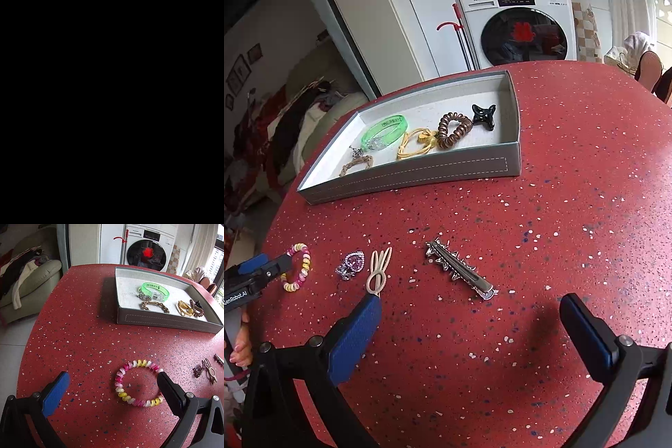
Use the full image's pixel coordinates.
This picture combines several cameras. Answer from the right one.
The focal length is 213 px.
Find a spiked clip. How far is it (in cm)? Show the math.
Position in the image: (458, 271)
Endpoints: (451, 279), (465, 263)
Span in the image = √((465 - 451)² + (279 - 263)²) = 21 px
Real span ≈ 1.5 cm
Distance from the camera = focal length · real span / span in the image = 213 · 1.5 / 21 = 15.2 cm
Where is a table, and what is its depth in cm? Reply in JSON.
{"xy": [595, 179], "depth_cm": 15.7}
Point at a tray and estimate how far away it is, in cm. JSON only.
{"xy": [413, 169], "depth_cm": 18.0}
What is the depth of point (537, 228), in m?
0.149
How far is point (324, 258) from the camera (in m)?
0.189
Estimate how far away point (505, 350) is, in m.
0.113
